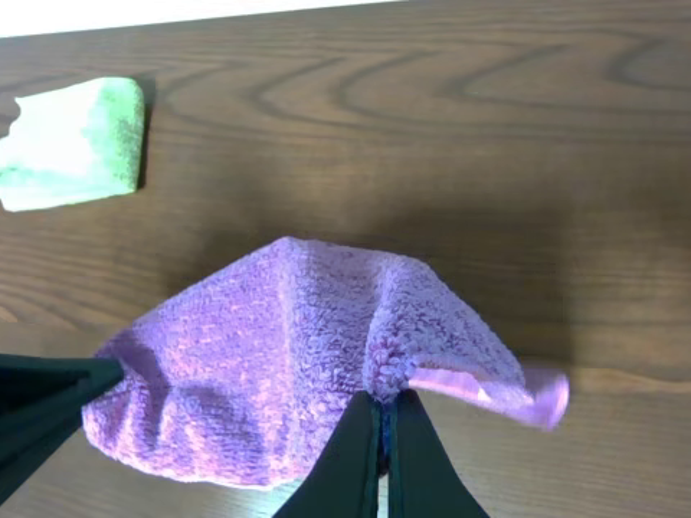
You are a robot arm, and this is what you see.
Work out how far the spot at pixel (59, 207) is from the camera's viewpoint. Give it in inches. 20 in
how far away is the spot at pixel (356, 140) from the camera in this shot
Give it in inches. 16 in
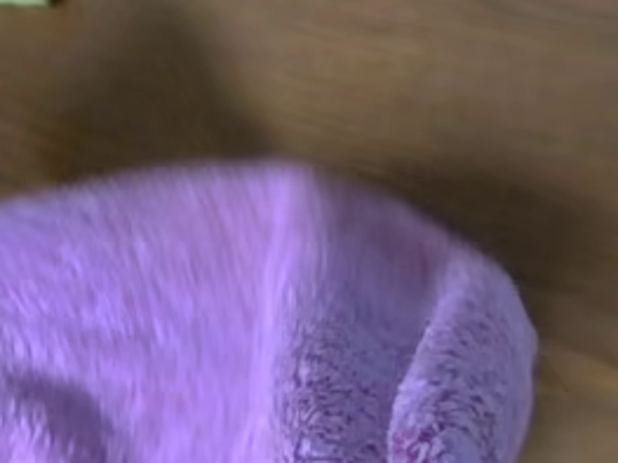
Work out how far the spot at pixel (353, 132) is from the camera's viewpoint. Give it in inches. 17 in
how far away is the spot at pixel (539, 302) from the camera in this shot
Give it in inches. 15 in
